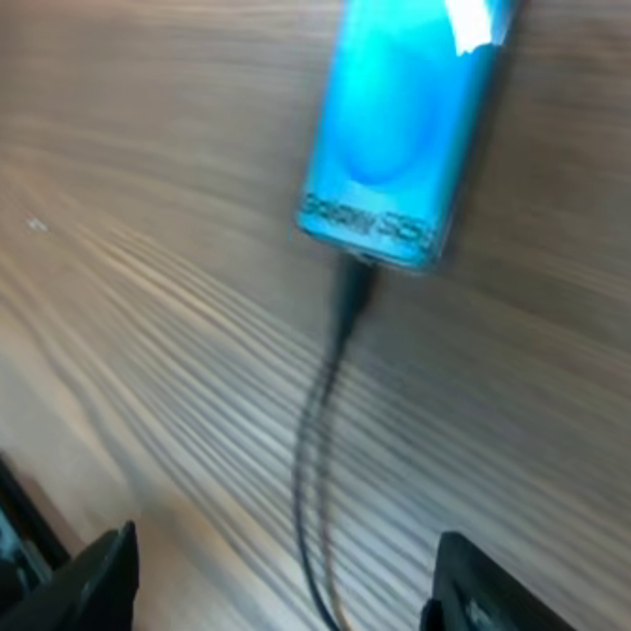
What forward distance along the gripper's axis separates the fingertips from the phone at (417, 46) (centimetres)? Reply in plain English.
That'd be 17.3 centimetres.

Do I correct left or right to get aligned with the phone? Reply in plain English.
For the phone, it's right.

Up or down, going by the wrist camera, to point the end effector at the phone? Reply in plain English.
It's up.

